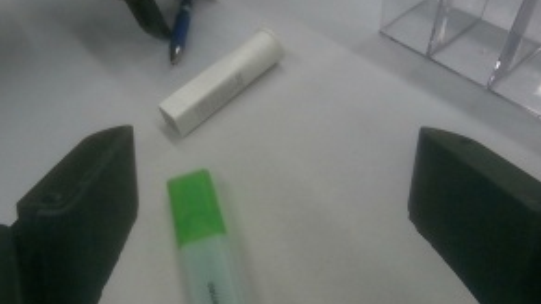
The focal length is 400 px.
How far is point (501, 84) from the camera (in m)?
0.23
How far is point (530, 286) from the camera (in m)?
0.07
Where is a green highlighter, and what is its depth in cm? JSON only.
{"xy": [208, 253], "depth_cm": 18.3}
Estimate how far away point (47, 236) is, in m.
0.06
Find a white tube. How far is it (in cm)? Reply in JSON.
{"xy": [219, 84], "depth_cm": 25.0}
